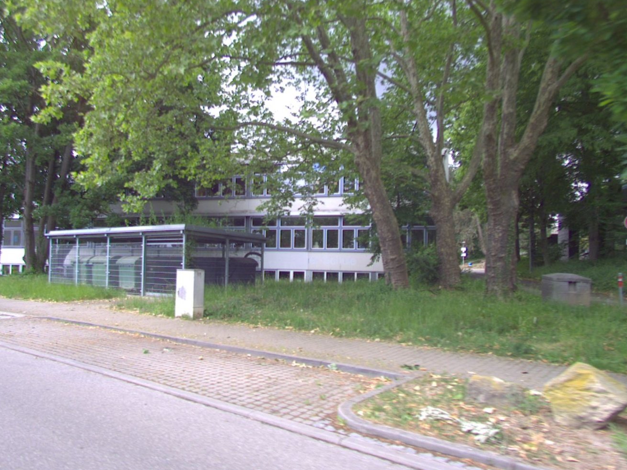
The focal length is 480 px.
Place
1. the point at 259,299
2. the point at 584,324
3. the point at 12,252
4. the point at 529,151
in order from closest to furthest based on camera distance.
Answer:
the point at 584,324
the point at 529,151
the point at 259,299
the point at 12,252

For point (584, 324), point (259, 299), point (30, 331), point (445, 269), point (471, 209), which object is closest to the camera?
point (584, 324)

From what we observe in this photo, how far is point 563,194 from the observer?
30669mm

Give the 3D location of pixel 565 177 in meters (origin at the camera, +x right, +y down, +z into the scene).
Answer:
(14.71, -3.29, 29.77)

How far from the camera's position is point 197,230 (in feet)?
52.6

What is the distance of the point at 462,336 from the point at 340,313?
3381mm

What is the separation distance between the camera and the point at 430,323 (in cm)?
882

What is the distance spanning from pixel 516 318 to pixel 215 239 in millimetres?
10467

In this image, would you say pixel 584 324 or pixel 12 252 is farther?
pixel 12 252

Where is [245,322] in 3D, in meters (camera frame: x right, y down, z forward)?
(-1.47, 1.84, 10.22)

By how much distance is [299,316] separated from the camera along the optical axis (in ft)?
33.8

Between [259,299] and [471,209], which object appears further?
[471,209]

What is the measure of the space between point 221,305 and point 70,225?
14.7m

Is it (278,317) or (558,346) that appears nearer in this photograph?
(558,346)

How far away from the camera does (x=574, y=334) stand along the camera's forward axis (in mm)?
7854

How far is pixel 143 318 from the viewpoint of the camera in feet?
36.2

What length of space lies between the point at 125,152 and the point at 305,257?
75.0 ft

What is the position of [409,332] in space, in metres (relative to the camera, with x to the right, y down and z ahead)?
(1.68, 1.67, 8.61)

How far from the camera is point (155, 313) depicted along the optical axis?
1193 cm

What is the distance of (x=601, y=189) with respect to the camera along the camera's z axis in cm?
2312

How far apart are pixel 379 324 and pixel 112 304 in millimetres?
9625

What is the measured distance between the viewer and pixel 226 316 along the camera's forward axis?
34.7 ft

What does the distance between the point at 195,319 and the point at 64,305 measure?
6552mm
